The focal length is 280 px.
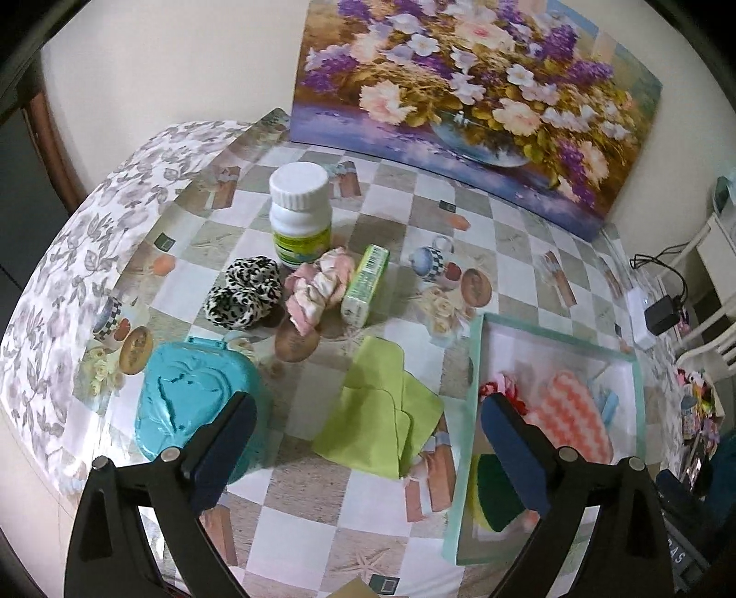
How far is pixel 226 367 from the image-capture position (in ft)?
0.48

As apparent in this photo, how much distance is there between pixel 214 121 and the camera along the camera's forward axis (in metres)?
0.45

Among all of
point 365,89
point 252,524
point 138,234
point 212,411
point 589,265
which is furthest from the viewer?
point 589,265

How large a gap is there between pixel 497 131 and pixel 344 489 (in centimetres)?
49.9

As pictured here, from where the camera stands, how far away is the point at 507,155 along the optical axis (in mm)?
358

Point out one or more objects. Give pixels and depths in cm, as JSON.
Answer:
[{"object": "pink scrunchie", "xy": [318, 285], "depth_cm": 24.1}, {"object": "folded lime-green cloth", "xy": [380, 416], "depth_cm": 22.7}, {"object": "teal plastic case", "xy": [193, 400], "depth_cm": 13.3}, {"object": "white pill bottle", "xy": [301, 214], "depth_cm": 22.1}, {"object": "leopard-print scrunchie", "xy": [246, 292], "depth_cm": 22.1}, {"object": "green carton", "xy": [366, 285], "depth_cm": 23.5}]

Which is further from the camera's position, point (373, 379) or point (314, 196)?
point (373, 379)

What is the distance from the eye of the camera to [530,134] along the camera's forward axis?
319 mm

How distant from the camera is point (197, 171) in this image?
14.08 inches

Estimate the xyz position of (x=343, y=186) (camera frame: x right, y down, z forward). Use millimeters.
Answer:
(-33, -181, 364)

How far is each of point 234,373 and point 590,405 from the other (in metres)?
0.28

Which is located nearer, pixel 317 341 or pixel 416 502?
pixel 416 502

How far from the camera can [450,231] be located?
0.35 m

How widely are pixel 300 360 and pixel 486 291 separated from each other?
22.1 centimetres

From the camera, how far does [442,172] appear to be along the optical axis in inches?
16.09

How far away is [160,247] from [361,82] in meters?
0.37

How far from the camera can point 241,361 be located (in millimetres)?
153

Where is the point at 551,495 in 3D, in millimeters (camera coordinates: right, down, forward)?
(52, 50, 55)
